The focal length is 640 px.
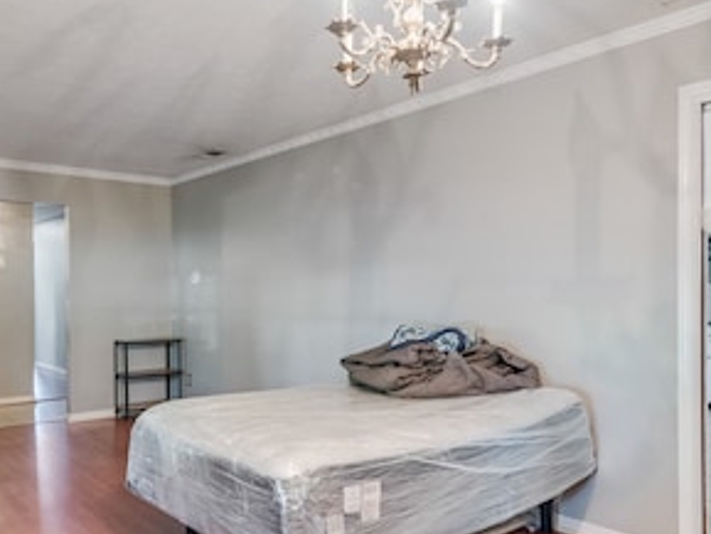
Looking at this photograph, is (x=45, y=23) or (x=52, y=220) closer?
(x=45, y=23)

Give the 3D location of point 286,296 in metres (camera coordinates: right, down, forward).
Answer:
(-0.61, 0.25, 5.15)

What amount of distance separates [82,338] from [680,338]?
16.3ft

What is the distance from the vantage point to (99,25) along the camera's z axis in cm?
280

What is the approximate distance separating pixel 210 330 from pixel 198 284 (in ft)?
1.64

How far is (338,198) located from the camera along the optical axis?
185 inches

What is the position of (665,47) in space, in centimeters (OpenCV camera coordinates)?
(135, -98, 315)

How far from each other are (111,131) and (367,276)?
220cm

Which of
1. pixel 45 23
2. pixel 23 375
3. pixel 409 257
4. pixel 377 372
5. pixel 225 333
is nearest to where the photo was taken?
pixel 45 23

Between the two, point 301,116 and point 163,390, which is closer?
point 301,116

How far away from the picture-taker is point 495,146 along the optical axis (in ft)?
12.2

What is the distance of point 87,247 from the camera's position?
591cm

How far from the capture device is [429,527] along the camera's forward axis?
7.87ft

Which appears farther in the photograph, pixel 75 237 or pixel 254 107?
pixel 75 237

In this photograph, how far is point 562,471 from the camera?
10.0 ft

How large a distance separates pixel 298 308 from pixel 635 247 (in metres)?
2.58

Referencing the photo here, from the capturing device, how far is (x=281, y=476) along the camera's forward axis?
2.04 metres

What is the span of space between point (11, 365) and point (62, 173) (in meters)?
2.56

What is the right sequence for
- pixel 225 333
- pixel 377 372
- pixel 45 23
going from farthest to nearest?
pixel 225 333
pixel 377 372
pixel 45 23

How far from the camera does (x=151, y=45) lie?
10.00 feet

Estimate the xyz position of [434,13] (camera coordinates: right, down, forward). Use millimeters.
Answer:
(309, -1098, 2904)

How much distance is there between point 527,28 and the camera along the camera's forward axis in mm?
3113

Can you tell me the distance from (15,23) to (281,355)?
3191mm
